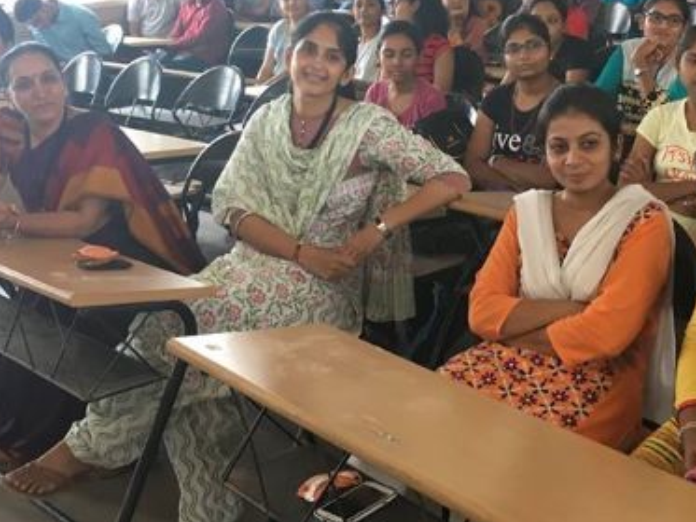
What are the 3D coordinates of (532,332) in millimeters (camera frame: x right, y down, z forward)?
(358, 138, 2136)

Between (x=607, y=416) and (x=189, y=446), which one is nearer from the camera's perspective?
(x=607, y=416)

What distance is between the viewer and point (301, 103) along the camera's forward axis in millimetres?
2788

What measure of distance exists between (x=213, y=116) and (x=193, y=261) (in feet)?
8.63

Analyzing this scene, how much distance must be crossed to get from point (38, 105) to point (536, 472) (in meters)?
1.88

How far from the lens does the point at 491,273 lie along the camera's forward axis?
2.24m

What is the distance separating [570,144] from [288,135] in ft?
2.88

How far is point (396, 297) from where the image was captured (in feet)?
9.52

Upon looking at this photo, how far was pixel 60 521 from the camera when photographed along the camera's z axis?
107 inches

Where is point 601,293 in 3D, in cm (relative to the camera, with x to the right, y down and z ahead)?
(47, 6, 204)

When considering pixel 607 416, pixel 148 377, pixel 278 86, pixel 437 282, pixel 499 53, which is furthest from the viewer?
pixel 499 53

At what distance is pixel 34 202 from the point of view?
2902 millimetres

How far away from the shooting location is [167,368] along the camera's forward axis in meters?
2.72

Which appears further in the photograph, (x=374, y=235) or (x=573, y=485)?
(x=374, y=235)

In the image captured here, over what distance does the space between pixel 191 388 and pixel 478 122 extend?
140 cm

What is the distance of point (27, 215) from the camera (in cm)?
278

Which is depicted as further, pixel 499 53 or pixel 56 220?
pixel 499 53

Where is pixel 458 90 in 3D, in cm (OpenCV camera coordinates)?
(47, -73, 466)

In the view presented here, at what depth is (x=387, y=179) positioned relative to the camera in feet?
9.19

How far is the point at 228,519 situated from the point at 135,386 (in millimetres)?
389

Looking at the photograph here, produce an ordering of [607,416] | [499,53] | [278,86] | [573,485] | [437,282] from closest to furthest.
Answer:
1. [573,485]
2. [607,416]
3. [437,282]
4. [278,86]
5. [499,53]

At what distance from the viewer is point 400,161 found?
8.92 ft
